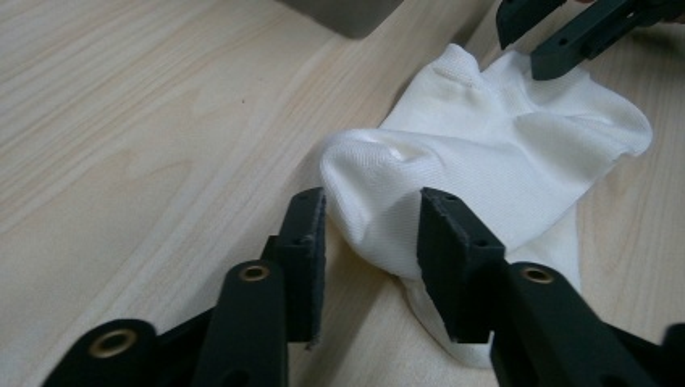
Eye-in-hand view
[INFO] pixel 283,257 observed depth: 7.1 centimetres
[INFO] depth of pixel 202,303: 11.4 centimetres
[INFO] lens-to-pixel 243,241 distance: 12.5 centimetres
